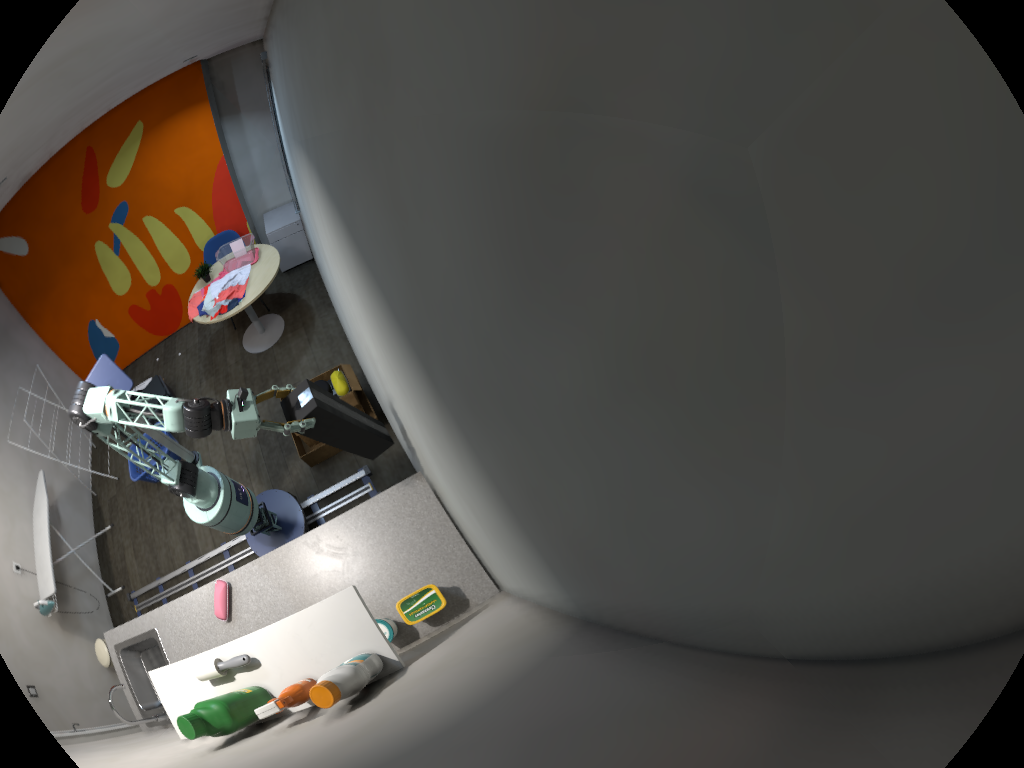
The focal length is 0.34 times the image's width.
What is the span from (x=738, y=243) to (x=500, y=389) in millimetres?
164

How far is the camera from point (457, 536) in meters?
1.336

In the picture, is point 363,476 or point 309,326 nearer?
point 363,476

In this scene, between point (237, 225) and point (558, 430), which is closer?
point (558, 430)

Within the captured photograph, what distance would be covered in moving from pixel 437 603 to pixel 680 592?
48.62 inches

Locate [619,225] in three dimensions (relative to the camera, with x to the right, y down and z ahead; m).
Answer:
(0.028, -0.041, 0.082)

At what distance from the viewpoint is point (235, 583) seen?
1.036 metres

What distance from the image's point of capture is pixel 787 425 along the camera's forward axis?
0.208 ft

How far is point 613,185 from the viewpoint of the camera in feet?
0.250

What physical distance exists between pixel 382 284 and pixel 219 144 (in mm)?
3444

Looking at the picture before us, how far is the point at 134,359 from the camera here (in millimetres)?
2392

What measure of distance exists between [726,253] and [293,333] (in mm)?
3548

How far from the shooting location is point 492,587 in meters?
1.239

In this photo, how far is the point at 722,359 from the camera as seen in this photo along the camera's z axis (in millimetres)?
74

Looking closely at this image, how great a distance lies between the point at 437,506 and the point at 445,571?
0.281 metres

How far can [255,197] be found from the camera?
2750 millimetres

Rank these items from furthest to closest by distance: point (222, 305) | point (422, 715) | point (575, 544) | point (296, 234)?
point (296, 234)
point (222, 305)
point (422, 715)
point (575, 544)

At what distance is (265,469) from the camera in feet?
7.133

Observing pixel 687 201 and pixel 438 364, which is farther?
pixel 438 364

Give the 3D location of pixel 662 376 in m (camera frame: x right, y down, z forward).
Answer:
(0.043, -0.002, 0.094)

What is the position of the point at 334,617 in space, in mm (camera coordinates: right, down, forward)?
(-431, 568, 638)

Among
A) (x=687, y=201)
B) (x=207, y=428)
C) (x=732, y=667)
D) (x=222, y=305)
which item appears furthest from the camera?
(x=222, y=305)

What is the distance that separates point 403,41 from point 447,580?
149.4cm
